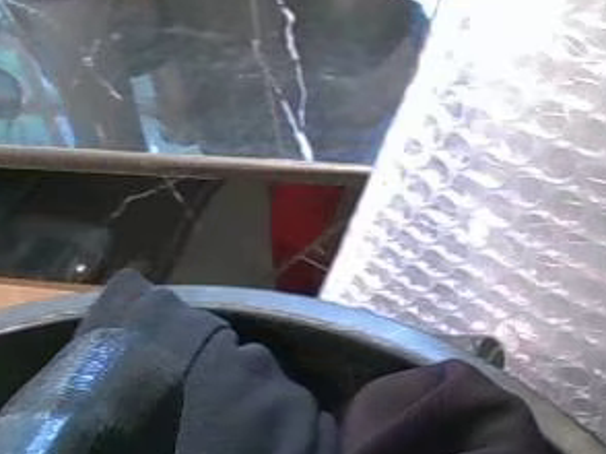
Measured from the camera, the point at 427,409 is 0.170 m away.
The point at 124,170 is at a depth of 0.475 m.
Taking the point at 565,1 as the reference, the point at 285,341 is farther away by 0.049 m.
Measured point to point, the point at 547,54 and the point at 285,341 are 0.098 m apart.
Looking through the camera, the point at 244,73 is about 0.511 m away.
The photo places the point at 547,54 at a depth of 0.182 m.
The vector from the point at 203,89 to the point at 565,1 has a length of 0.353 m.
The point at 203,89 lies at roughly 0.506 m from the camera.
